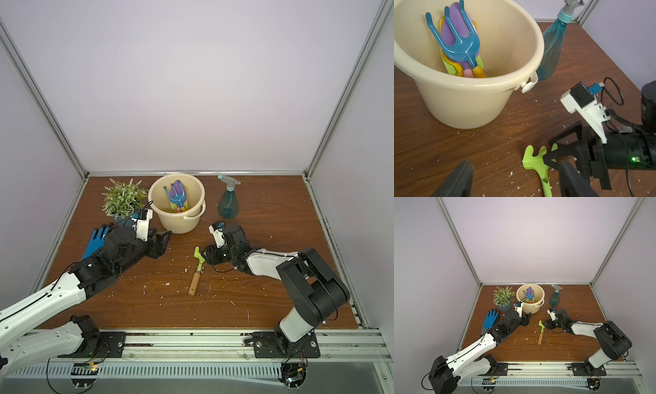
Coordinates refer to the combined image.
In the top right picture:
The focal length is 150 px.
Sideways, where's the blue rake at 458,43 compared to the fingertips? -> 0.101 m to the left
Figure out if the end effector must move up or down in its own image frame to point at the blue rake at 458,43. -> Up
